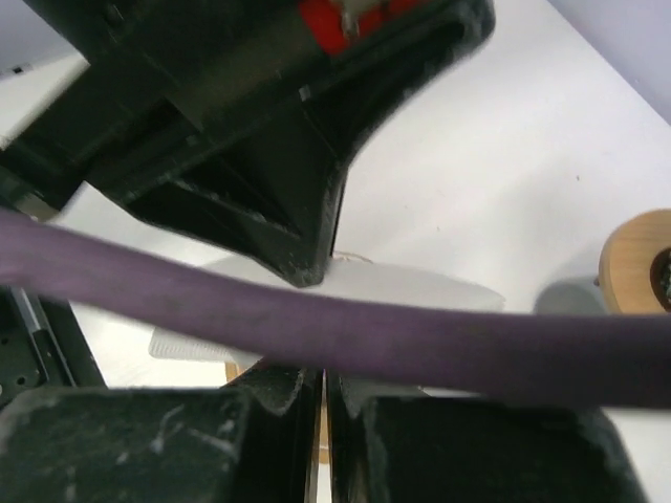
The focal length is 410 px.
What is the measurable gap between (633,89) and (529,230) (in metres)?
0.269

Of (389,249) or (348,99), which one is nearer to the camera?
(348,99)

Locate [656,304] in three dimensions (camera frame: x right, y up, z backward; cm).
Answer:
(21.9, -3.4, -27.7)

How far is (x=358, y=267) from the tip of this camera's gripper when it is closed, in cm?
2.4

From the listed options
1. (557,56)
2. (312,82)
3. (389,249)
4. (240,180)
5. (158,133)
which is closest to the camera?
(312,82)

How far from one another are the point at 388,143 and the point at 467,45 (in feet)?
1.371

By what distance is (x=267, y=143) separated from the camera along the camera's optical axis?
0.103 metres

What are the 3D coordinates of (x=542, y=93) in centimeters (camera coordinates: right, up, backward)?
(26.2, 20.4, -51.4)

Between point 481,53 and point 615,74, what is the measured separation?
0.595 feet

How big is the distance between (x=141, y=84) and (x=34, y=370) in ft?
1.294

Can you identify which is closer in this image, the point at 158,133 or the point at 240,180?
the point at 158,133

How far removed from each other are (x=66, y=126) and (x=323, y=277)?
0.099 metres

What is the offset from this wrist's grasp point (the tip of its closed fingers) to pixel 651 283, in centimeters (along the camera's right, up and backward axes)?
(22.3, 0.0, -13.2)

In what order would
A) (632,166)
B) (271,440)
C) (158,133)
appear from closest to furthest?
(271,440) < (158,133) < (632,166)

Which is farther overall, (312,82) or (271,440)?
(312,82)

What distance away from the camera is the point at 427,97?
0.497 m

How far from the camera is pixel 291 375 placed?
0.270 ft

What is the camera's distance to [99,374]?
368 mm

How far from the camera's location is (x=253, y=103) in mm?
71

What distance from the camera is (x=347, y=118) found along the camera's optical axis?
0.292ft

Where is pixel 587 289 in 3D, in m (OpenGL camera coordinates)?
(0.266, -0.037, -0.429)

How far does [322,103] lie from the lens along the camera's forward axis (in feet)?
0.288

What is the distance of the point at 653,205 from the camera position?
0.471 meters

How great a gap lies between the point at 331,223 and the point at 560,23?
0.614m

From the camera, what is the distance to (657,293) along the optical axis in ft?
0.913

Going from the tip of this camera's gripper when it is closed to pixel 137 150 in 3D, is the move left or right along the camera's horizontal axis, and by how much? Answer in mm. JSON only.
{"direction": "left", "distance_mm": 41}

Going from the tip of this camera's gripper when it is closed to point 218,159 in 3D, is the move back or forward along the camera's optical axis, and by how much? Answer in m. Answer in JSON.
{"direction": "back", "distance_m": 0.037}
